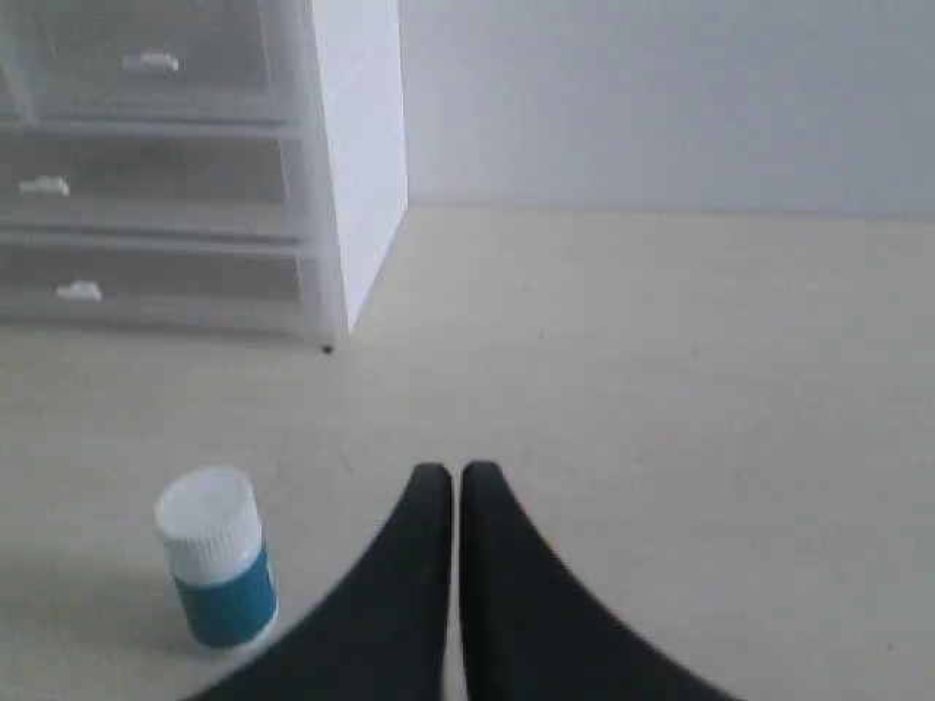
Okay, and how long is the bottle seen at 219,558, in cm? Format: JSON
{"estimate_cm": 7.7}

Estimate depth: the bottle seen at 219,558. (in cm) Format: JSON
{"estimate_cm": 27.3}

